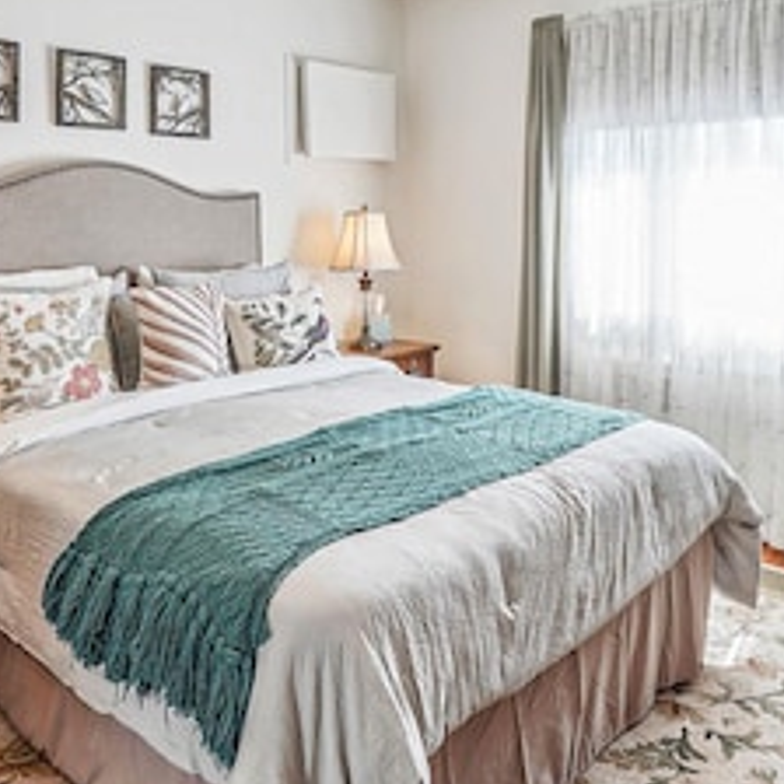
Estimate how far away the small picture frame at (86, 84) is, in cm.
373.0
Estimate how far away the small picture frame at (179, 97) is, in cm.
405.1
